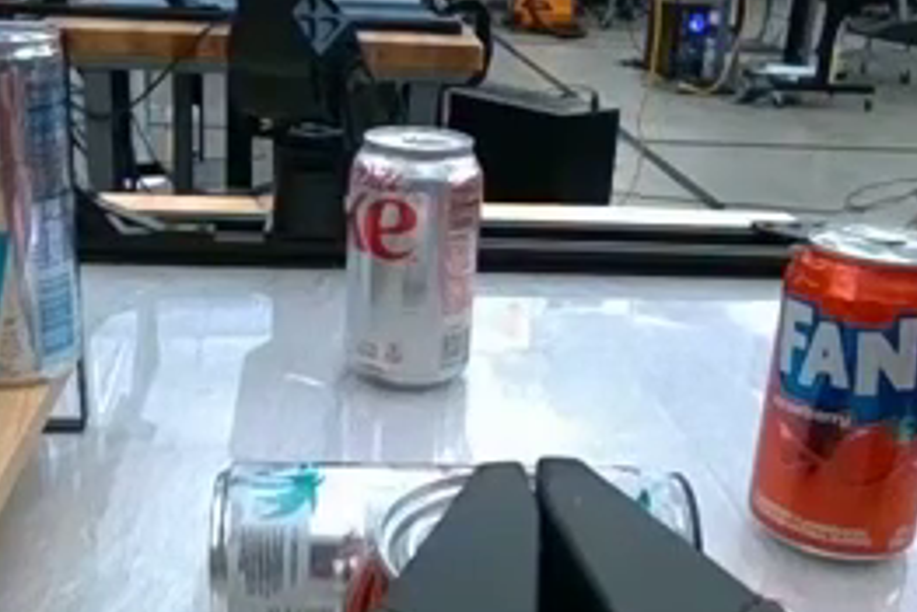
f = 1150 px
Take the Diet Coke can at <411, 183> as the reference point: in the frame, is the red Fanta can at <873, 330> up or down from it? down
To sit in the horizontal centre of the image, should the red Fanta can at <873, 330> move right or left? left
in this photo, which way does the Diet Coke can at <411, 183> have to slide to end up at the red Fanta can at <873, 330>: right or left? right
